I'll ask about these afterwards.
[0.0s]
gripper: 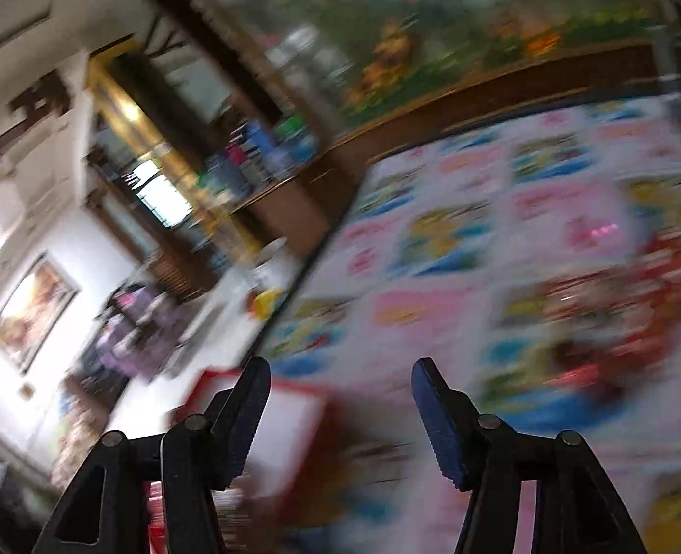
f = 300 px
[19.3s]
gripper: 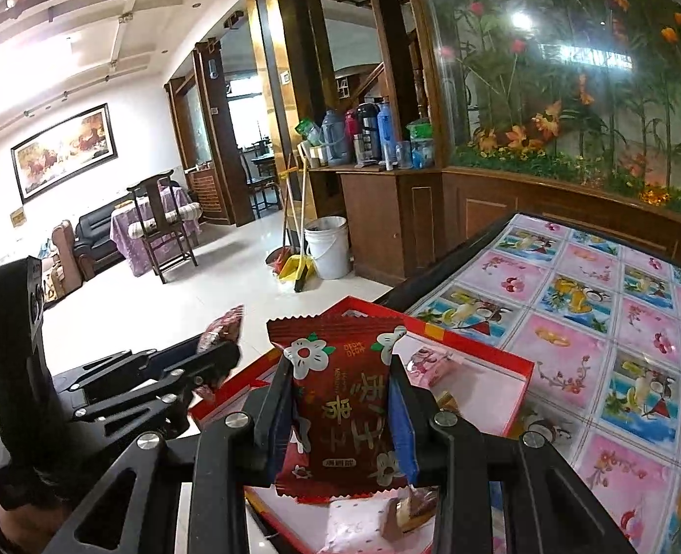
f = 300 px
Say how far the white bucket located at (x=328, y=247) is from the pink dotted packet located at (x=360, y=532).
1.88 m
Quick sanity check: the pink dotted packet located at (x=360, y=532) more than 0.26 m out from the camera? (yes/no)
no
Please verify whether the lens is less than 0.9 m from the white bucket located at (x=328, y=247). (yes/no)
no
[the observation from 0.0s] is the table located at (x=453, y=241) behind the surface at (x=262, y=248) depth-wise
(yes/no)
no
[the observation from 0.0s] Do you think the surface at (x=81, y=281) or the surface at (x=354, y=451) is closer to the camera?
the surface at (x=354, y=451)
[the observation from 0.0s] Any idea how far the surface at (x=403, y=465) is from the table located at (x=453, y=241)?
0.25 m
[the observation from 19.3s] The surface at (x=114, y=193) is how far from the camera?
3.61 m
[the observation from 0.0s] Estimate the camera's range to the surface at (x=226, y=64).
1.26 m
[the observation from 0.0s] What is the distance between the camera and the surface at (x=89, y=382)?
2.97 m
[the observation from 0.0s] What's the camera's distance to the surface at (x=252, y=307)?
2.29 m
